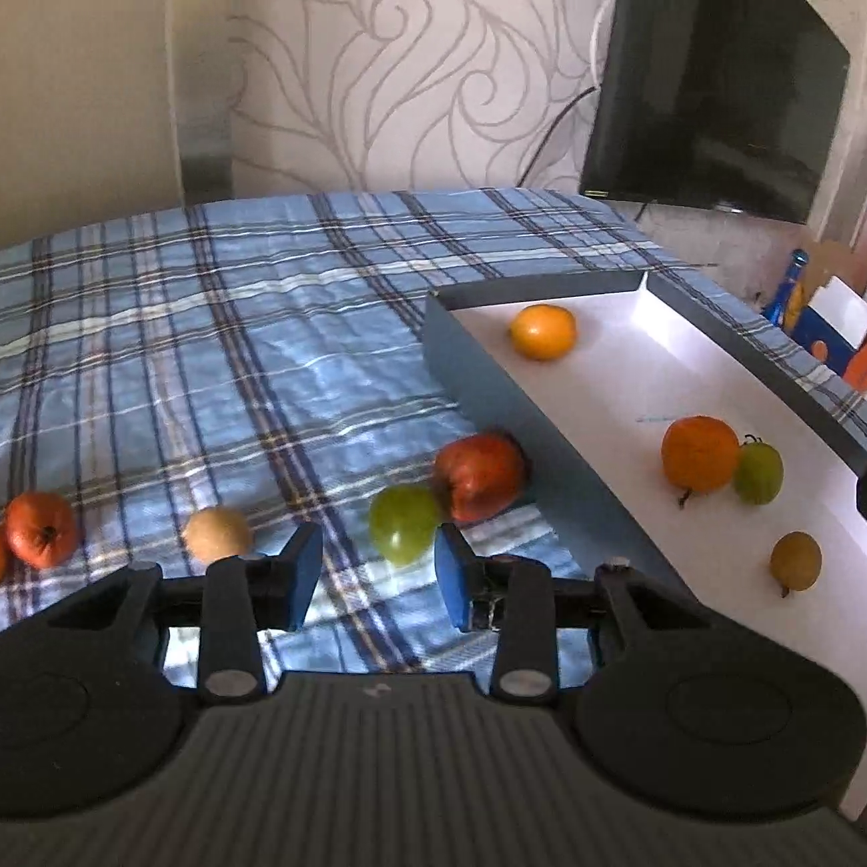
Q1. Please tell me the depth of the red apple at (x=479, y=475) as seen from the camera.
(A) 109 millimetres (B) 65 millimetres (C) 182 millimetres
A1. (C) 182 millimetres

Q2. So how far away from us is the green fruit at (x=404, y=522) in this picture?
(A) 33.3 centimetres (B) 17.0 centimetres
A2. (B) 17.0 centimetres

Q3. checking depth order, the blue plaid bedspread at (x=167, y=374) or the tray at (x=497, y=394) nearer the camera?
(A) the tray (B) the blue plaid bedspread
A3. (A) the tray

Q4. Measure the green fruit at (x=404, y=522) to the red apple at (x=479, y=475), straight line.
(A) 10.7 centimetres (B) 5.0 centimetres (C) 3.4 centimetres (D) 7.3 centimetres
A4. (C) 3.4 centimetres

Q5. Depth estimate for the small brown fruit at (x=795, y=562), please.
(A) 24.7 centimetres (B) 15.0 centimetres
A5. (B) 15.0 centimetres

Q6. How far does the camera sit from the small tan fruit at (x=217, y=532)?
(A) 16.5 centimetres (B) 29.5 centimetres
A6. (A) 16.5 centimetres

